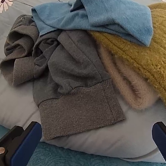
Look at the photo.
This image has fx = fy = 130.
Please estimate the real-world length of the beige fuzzy garment at [129, 78], taking its longest visible dimension. Roughly is fine.
about 3 inches
